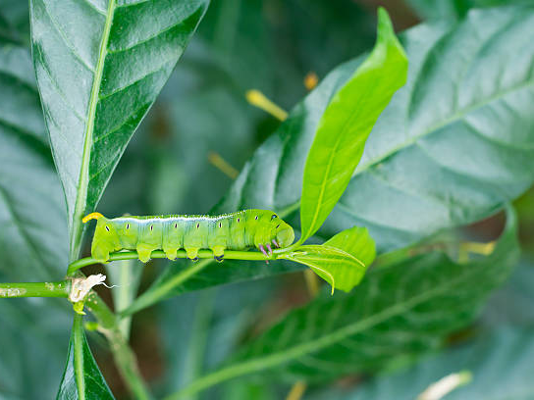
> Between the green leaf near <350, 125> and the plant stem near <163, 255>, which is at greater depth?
The plant stem
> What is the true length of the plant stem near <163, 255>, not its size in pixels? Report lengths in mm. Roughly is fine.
Around 56 mm
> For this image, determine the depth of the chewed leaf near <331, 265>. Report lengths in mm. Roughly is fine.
Around 212 mm
